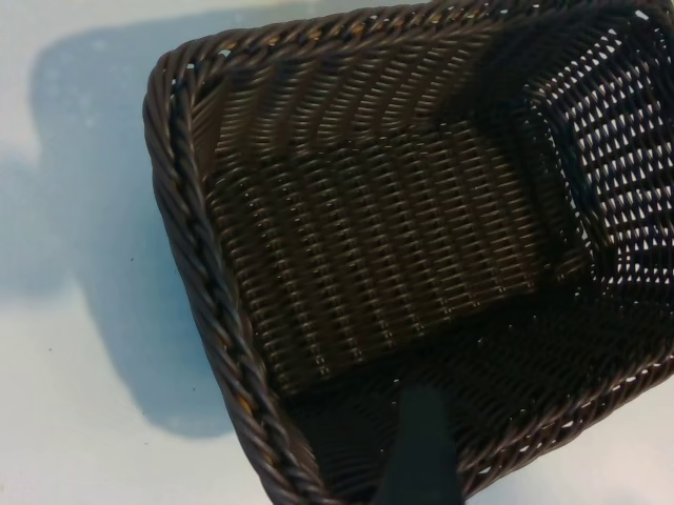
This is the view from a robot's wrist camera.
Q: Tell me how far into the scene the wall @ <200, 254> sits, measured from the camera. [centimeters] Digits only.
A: 17.9
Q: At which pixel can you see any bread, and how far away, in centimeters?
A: Not in frame.
